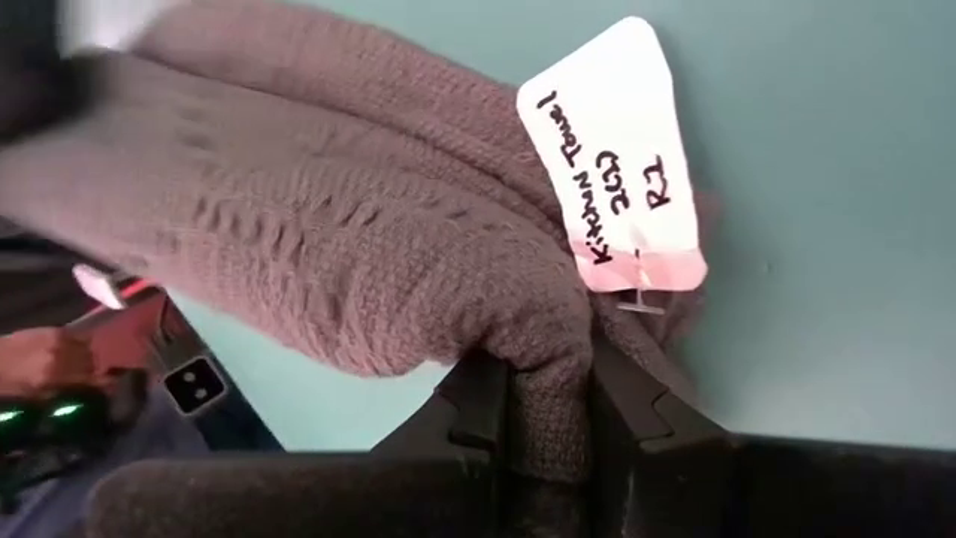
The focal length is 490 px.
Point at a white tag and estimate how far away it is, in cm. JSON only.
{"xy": [643, 221], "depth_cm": 10.0}
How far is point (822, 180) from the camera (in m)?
0.087
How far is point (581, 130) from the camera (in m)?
0.102
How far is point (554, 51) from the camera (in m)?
0.106
